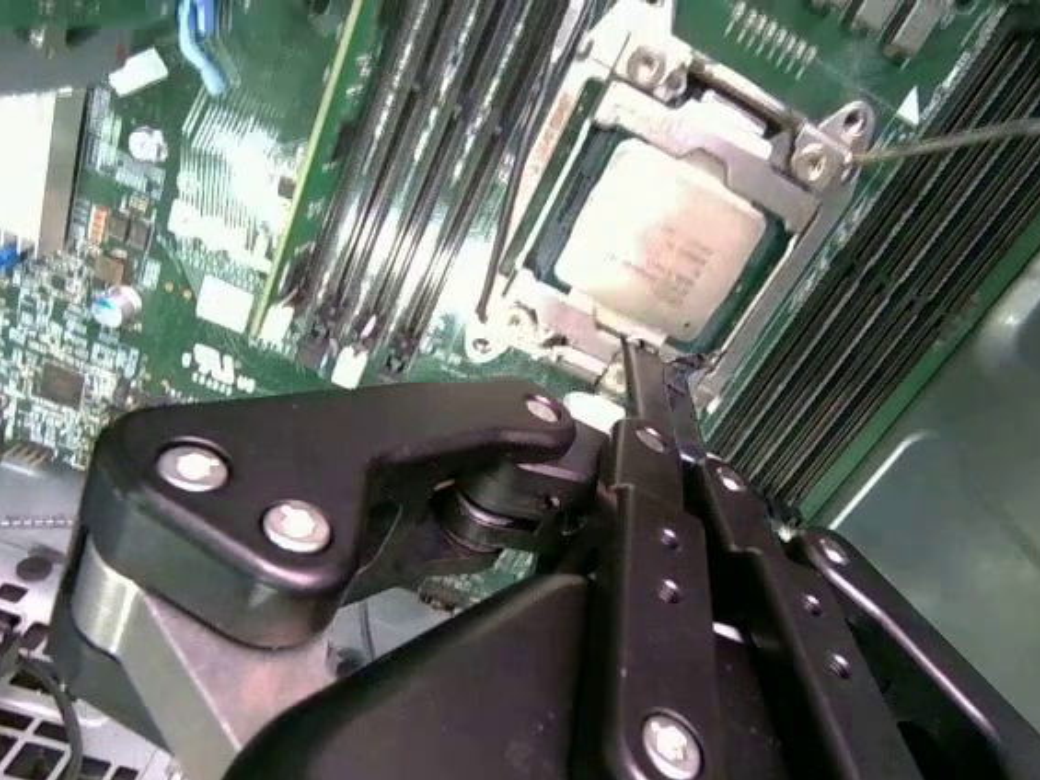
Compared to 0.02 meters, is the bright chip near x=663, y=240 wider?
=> Yes
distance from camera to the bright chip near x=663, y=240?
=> The camera is 7.1 inches from the bright chip near x=663, y=240.
